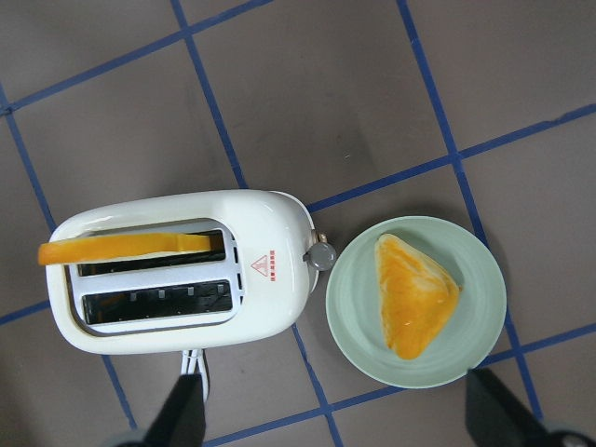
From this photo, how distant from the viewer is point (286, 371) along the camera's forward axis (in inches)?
21.00

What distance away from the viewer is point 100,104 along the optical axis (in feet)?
1.69

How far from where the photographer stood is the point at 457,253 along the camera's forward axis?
49.4 cm

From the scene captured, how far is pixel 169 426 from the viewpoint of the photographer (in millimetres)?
112

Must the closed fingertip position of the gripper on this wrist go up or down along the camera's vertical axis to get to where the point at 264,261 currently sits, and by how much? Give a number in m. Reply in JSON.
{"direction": "up", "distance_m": 0.027}

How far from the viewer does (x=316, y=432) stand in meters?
0.54

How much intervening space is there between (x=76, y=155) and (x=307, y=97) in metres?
0.29

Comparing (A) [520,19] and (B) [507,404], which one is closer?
(B) [507,404]

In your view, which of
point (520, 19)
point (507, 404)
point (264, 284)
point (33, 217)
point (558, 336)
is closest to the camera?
point (507, 404)

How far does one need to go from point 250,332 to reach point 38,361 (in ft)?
1.24

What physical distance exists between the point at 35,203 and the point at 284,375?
1.235ft

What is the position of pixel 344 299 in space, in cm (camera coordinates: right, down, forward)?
(4.8, 9.3, 51.0)

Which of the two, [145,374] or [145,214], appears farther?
[145,374]

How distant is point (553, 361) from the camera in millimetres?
506

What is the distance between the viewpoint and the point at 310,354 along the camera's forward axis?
1.734 feet

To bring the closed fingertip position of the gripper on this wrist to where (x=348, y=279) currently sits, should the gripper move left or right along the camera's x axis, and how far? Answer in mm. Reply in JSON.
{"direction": "right", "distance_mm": 43}

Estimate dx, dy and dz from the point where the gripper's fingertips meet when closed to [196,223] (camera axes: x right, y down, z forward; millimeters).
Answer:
(-100, -58, 197)

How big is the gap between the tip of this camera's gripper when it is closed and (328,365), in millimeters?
388

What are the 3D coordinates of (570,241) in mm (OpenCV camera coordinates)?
(305, 24, 490)

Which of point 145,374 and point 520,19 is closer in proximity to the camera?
point 520,19

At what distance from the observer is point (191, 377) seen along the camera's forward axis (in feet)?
0.46

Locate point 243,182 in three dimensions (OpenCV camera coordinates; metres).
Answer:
(-0.071, -0.046, 0.512)

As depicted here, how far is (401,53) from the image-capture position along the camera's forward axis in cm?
48.2

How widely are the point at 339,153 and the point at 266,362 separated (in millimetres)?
271

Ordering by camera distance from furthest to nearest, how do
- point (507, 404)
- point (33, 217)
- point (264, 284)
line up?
point (33, 217)
point (264, 284)
point (507, 404)

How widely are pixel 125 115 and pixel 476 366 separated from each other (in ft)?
1.65

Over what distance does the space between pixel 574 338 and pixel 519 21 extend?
366mm
